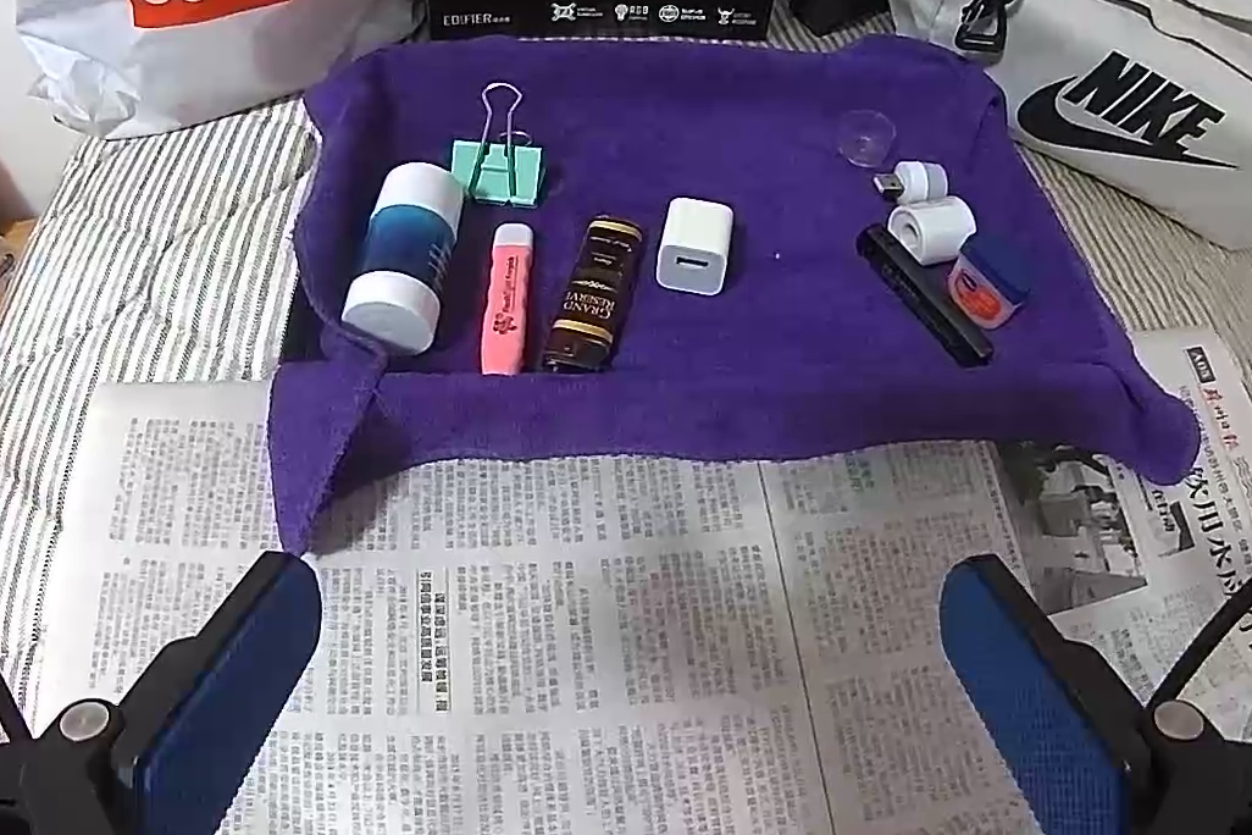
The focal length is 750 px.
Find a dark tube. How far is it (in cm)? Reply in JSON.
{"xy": [596, 291], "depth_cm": 29.2}
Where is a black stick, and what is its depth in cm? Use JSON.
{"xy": [924, 291], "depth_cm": 29.6}
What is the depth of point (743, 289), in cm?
31.0
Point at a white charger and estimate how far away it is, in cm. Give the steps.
Pixel: (693, 247)
Opposite edges: (687, 293), (702, 200)
Apparent size = √((702 - 687)² + (293 - 200)²) = 94 px
Actual size ≈ 3.8 cm
Distance from the camera = focal length · actual size / apparent size = 750 · 3.8 / 94 = 30.3 cm
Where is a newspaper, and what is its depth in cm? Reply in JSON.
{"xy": [618, 718], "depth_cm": 21.1}
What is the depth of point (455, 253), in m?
0.31
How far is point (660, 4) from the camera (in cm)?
41.2
